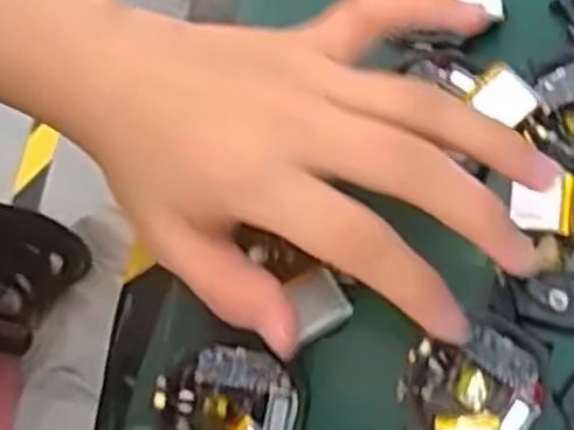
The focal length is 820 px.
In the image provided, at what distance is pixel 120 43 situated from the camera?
279mm

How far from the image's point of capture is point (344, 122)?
242mm

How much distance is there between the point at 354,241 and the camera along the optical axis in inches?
9.48

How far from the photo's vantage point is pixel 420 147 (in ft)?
0.775

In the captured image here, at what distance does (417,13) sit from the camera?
0.247 metres

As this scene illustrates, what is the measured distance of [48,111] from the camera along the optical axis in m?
0.295

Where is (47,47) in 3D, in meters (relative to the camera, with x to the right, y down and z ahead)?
(-0.075, -0.056, 0.289)

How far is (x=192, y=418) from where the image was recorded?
0.960 ft

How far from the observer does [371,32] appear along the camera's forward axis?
0.255 meters

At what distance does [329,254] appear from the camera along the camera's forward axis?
0.243 metres
